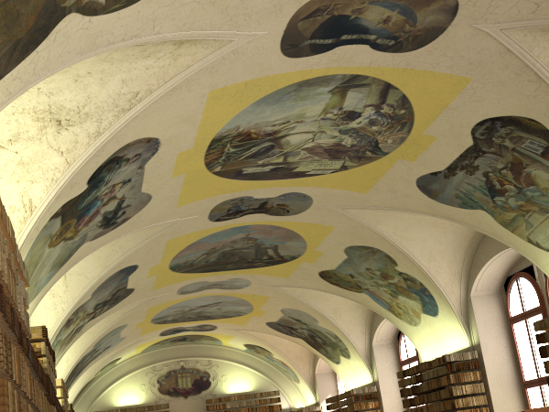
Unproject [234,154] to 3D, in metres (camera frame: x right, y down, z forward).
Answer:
(-0.75, -0.96, 15.21)

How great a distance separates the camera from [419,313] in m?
22.9

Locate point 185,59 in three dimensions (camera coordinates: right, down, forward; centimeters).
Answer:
(-119, -195, 1090)

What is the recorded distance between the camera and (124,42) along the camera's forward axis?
9.26 m

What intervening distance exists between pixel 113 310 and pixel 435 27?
14884mm

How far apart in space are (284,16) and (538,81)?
448cm

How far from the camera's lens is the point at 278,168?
54.4ft

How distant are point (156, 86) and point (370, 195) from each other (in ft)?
26.4

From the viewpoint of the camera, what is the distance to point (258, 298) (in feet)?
92.0

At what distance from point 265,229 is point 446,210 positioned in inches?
192

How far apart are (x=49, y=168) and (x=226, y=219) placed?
824cm

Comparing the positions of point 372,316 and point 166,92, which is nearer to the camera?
point 166,92

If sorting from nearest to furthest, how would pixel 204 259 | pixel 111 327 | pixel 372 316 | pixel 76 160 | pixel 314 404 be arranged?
1. pixel 76 160
2. pixel 204 259
3. pixel 111 327
4. pixel 372 316
5. pixel 314 404

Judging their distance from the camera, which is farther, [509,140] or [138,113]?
[509,140]

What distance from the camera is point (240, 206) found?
1853 cm

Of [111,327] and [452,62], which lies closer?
[452,62]

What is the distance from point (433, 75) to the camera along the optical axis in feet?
43.1

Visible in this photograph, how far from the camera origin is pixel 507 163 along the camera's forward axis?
15248 mm

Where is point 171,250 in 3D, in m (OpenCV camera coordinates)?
(-2.61, 1.12, 20.40)

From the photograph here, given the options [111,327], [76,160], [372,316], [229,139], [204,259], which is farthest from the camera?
[372,316]

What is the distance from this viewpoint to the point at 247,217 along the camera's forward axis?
19.5 m

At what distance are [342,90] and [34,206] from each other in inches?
210

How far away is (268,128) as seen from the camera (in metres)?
14.5
